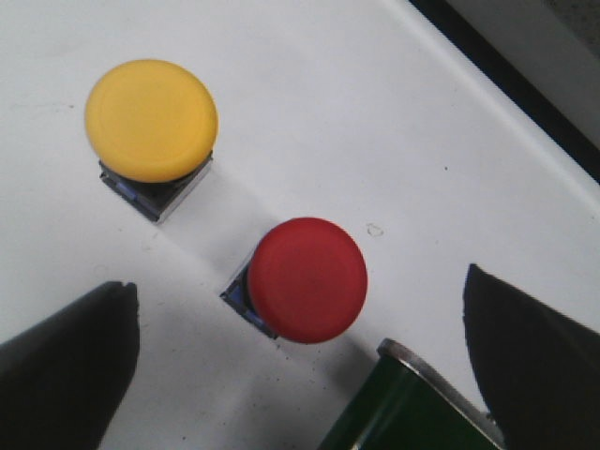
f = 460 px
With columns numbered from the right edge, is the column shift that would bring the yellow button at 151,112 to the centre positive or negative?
Negative.

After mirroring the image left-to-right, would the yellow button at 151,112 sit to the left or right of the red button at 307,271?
Right.

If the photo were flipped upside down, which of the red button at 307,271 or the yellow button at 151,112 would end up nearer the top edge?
The red button.

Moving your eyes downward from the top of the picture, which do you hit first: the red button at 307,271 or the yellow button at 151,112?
The yellow button.

